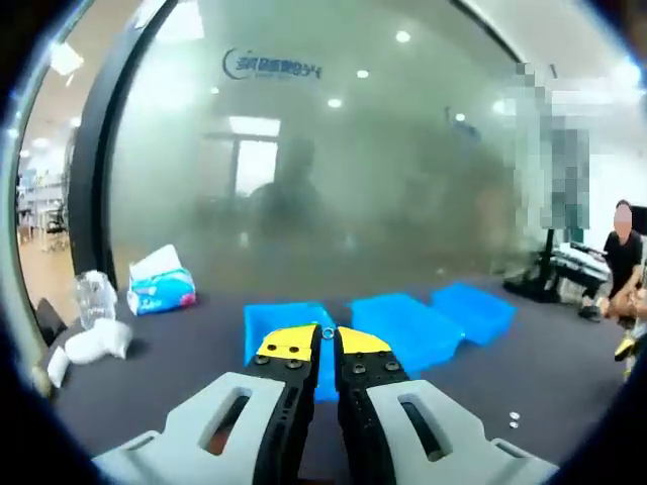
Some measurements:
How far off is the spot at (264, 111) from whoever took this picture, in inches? 15.2 in.
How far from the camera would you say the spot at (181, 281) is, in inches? The depth is 12.3 in.
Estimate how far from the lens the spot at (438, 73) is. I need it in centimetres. Its depth is about 49.2 cm.
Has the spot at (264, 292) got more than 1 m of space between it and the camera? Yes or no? No.
